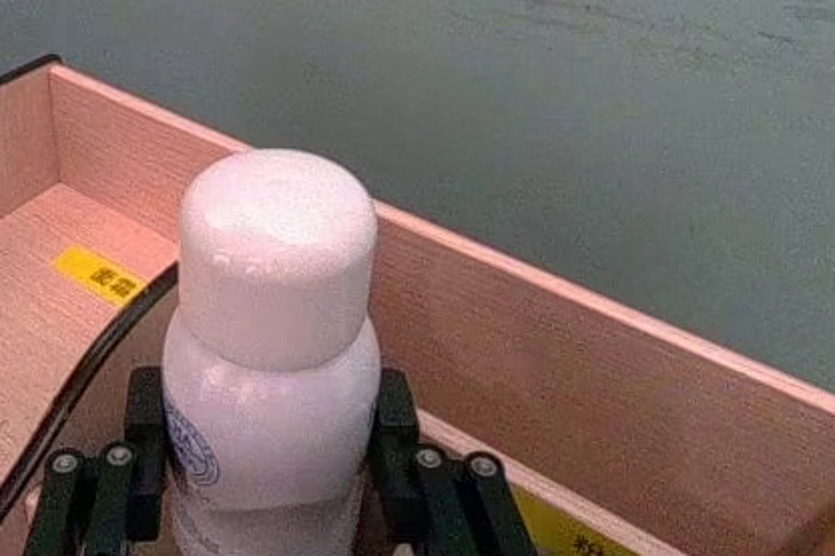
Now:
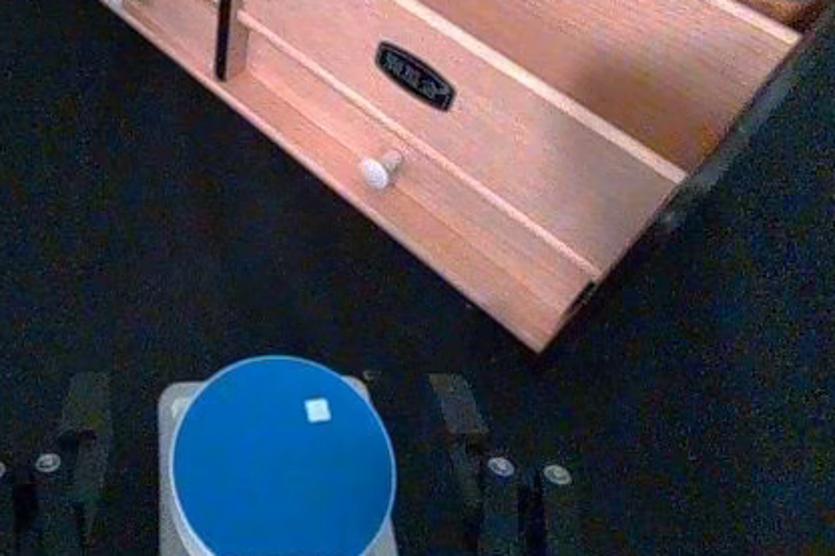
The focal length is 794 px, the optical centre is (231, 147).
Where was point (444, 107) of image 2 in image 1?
out of view
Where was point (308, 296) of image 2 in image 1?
out of view
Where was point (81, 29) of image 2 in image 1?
out of view
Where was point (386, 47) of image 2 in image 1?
out of view
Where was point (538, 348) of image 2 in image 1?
out of view
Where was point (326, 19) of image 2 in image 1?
out of view
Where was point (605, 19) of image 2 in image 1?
out of view
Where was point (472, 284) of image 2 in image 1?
out of view
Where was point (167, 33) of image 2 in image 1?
out of view
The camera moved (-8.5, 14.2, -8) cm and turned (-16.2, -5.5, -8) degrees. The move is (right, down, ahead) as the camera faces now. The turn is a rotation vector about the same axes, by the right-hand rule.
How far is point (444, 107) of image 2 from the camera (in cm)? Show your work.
Match in image 1: out of view, so can't triangulate
Estimated depth: about 24.8 cm
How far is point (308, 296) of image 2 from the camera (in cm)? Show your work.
Match in image 1: out of view, so can't triangulate
Estimated depth: about 27.8 cm
